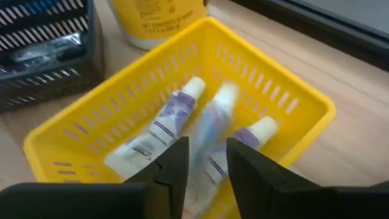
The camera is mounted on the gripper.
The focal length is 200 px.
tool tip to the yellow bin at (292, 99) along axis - 2.8 cm.
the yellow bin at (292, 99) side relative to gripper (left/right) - Right.
